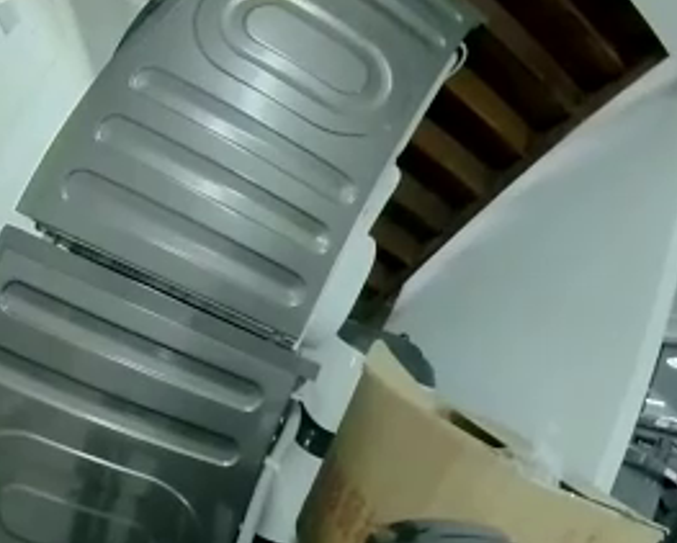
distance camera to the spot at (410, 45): 751 mm
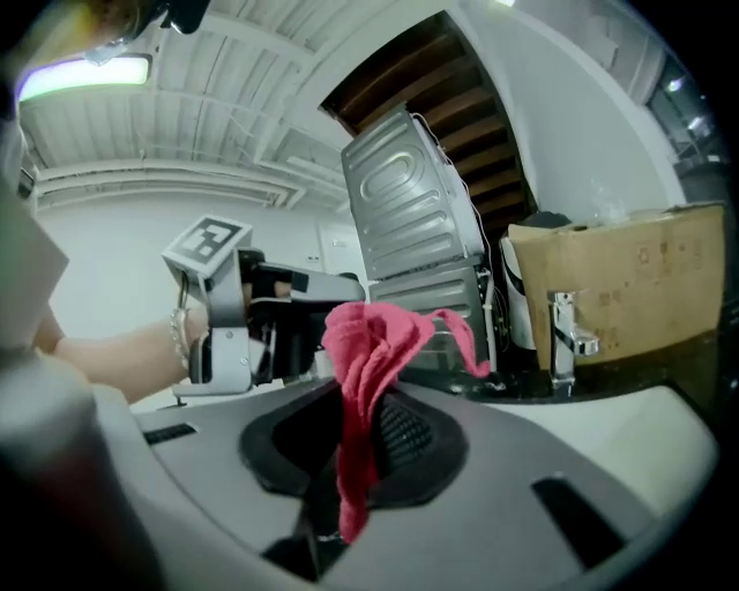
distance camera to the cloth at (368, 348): 100 mm
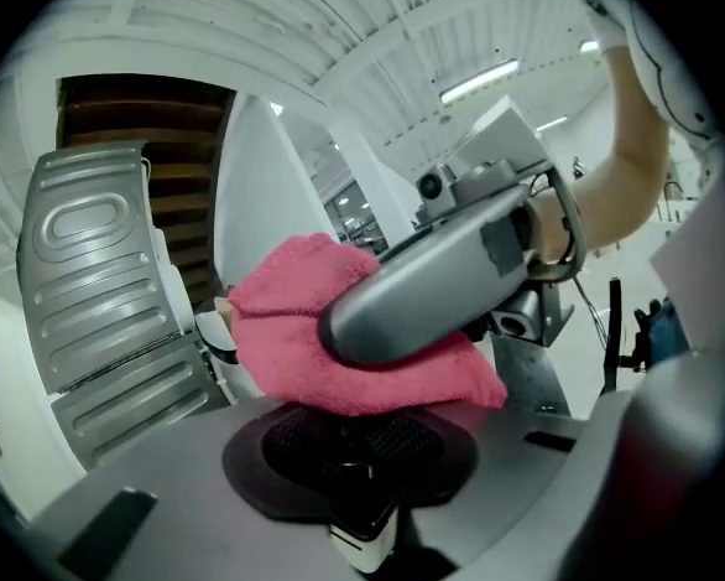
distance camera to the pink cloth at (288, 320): 76 mm
